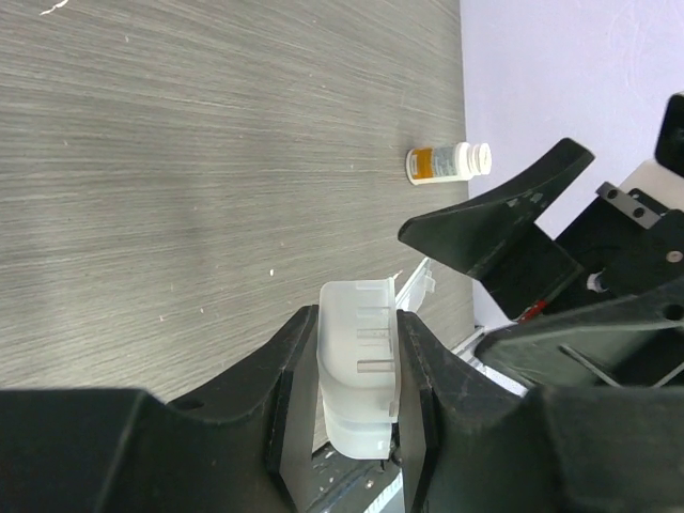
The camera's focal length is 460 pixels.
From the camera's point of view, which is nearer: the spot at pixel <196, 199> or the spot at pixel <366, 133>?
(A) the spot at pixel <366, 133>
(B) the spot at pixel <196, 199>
B
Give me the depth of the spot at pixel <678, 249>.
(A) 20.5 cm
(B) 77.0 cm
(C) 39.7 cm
A
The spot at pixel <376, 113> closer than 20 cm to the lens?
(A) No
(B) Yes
A
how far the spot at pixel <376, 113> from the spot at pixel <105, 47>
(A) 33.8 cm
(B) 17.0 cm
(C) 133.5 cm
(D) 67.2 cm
A
